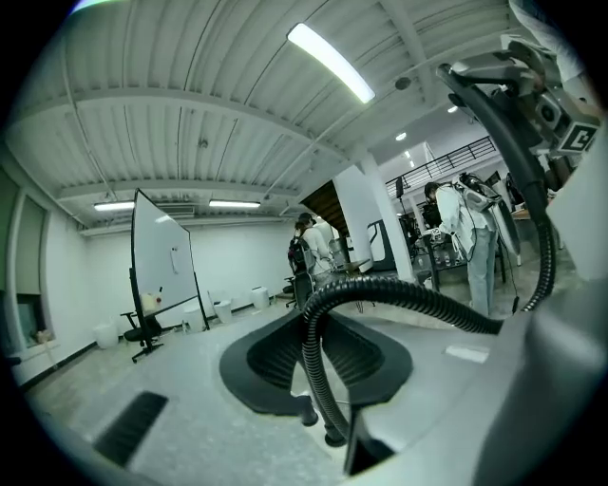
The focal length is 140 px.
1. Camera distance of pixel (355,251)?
119.4 in.
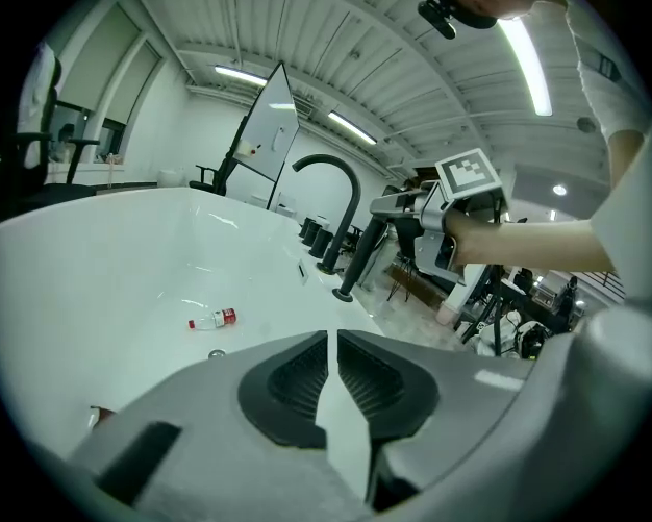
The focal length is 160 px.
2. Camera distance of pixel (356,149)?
142.2 in.
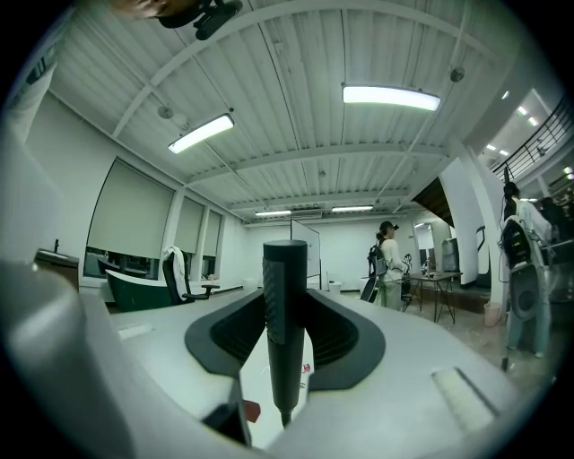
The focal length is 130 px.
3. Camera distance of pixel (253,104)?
54.1 in.
